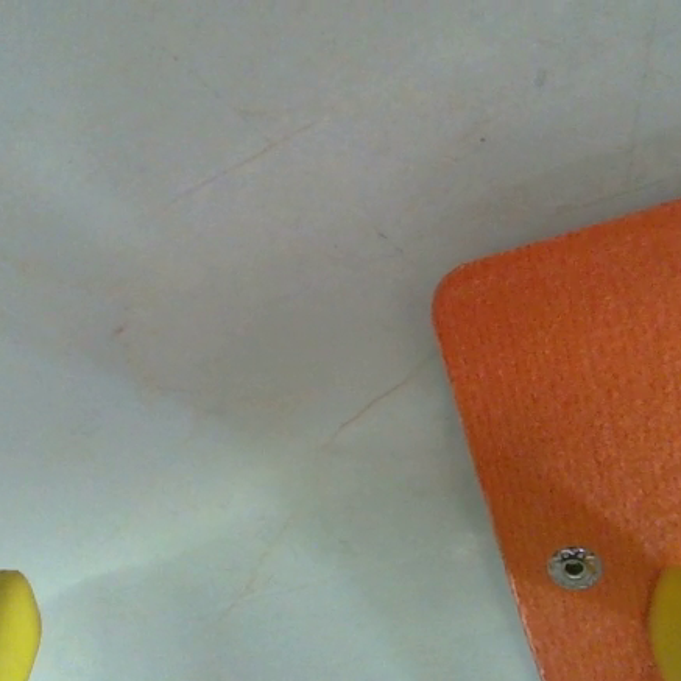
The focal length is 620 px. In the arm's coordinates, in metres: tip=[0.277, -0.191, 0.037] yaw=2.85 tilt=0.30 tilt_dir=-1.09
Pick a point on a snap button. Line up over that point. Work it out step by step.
Snap button: pixel (575, 568)
Where the gripper would land: (365, 533)
Offset right in the picture ~ 0.036 m
Offset up in the picture ~ 0.003 m
Picture right, in the arm's axes = (cos(yaw), sin(yaw)) = (cos(2.85), sin(2.85)) = (-0.958, 0.287)
Picture up, in the arm's axes = (-sin(yaw), cos(yaw)) = (-0.287, -0.958)
Move = offset right * picture right + offset up * picture up = 0.036 * (-0.958, 0.287) + 0.003 * (-0.287, -0.958) = (-0.035, 0.007) m
Target = tip + move = (0.277, -0.191) + (-0.035, 0.007) = (0.242, -0.184) m
Distance to move = sqrt((-0.035)**2 + 0.007**2) = 0.036 m
Lined up before the move (within 0.02 m)? 0.036 >= 0.02, so no
